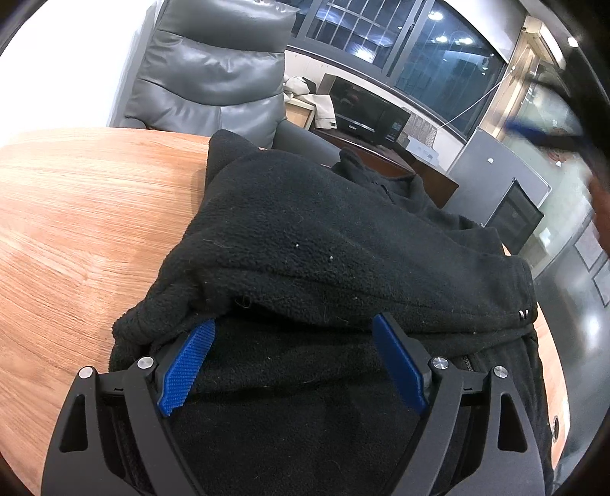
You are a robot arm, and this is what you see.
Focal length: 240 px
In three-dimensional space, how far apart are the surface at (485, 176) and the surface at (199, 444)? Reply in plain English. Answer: Straight-line distance, the surface at (485, 176) to the surface at (199, 444): 2136 mm.
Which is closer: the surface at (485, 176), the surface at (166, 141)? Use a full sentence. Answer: Between the surface at (485, 176) and the surface at (166, 141), the one that comes first in depth is the surface at (166, 141).
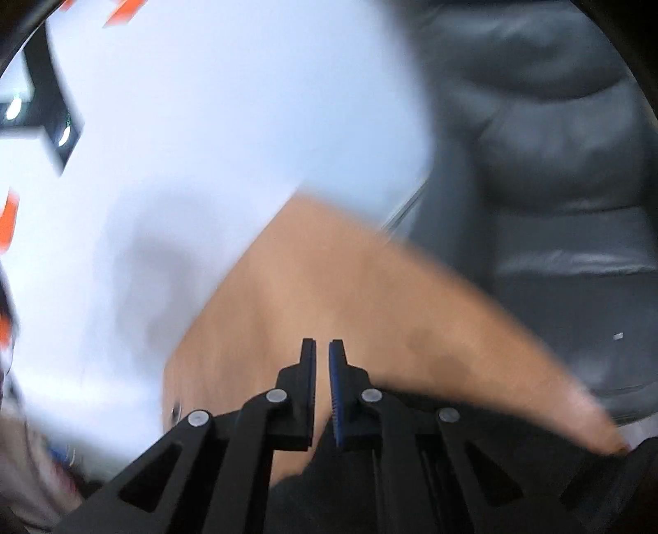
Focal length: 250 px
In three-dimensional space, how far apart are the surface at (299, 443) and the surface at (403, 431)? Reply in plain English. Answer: Straight-line distance, the surface at (299, 443) to the surface at (403, 431): 33 mm.
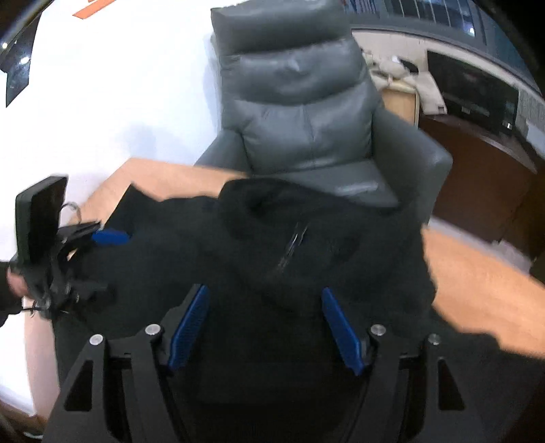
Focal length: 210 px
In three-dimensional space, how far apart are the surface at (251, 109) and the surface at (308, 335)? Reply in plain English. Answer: Straight-line distance, the surface at (251, 109) to the surface at (308, 335): 803 mm.
